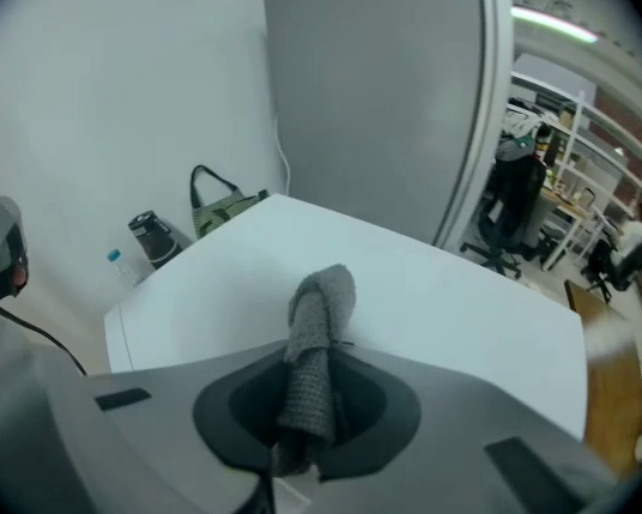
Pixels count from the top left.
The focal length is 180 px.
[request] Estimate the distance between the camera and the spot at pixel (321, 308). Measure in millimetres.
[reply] 102 millimeters
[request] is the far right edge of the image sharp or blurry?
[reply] blurry and distorted
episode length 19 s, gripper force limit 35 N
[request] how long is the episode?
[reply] 19 s
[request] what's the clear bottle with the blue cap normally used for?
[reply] holding drinking water
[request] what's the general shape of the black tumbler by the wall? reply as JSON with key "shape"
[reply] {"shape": "cylindrical"}
